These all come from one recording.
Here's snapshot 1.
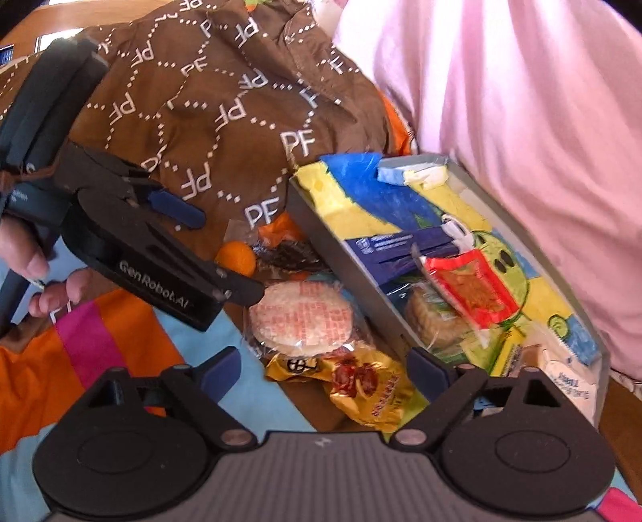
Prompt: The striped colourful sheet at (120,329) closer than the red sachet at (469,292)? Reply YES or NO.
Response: YES

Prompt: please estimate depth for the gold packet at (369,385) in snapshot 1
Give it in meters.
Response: around 0.184 metres

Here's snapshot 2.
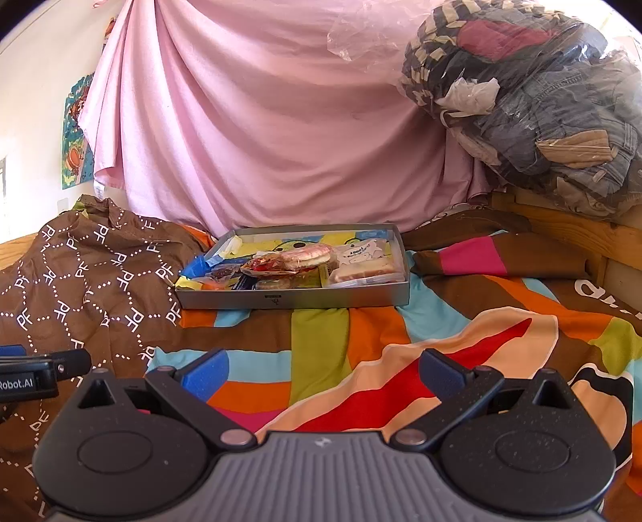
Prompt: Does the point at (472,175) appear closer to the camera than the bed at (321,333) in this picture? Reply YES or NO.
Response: NO

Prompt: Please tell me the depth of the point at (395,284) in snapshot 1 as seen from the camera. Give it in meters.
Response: around 0.219 metres

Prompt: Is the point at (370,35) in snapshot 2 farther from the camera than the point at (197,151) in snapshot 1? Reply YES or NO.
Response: YES

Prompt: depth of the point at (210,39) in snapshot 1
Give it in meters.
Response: around 0.241 metres

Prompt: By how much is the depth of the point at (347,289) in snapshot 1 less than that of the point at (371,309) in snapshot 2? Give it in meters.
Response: 0.154 metres

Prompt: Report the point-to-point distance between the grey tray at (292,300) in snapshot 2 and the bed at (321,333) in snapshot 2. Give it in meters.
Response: around 0.064 metres

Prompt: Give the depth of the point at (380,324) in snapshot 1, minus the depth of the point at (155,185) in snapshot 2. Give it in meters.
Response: -0.393 metres

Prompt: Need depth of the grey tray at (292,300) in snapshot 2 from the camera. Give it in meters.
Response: around 0.399 metres

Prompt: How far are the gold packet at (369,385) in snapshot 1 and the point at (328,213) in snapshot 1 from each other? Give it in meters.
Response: around 0.155 metres

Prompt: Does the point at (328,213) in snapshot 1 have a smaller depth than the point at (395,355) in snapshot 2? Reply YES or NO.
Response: YES

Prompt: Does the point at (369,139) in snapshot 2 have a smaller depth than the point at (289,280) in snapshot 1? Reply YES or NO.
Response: NO

